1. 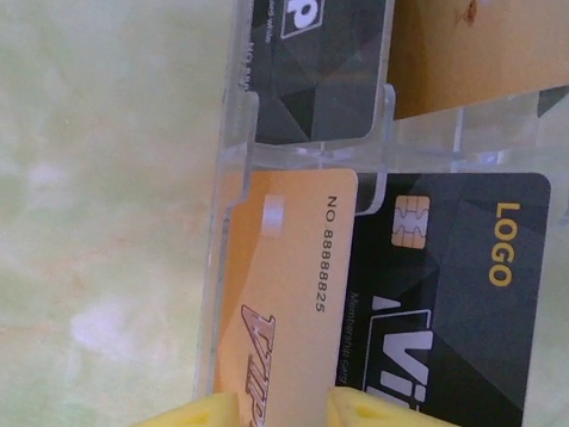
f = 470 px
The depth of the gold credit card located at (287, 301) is 11.1 cm.
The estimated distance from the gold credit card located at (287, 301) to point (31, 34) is 10.4 cm.
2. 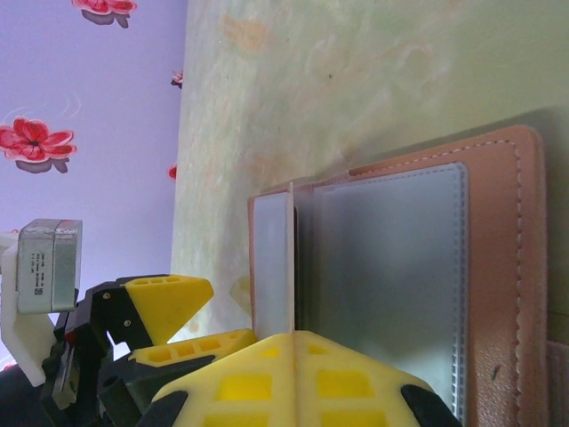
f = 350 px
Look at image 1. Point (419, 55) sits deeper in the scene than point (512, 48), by 2.3 cm.
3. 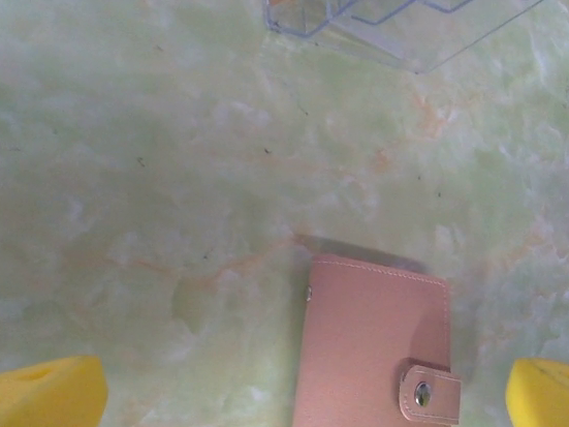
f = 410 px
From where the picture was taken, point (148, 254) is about 14.9 cm away.
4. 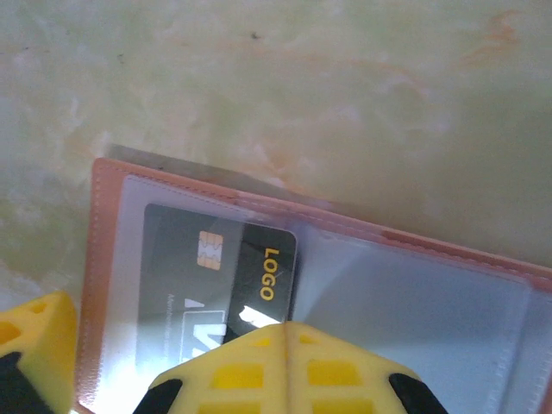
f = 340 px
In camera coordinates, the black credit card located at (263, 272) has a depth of 10.3 cm.
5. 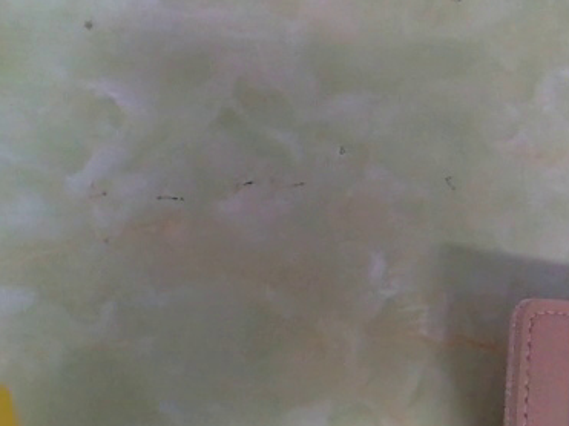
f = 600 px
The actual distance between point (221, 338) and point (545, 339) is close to 7.3 cm.
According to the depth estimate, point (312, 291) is 13.6 cm from the camera.
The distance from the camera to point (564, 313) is 13.6 cm.
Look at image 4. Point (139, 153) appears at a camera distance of 12.2 cm.
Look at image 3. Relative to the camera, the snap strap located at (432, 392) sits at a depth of 16.9 cm.
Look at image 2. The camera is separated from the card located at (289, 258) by 14.8 cm.
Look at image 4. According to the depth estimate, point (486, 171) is 8.5 cm from the camera.
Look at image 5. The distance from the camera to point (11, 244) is 12.0 cm.
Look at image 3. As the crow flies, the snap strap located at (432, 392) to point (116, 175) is 15.5 cm.
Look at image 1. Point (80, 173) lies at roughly 13.3 cm from the camera.
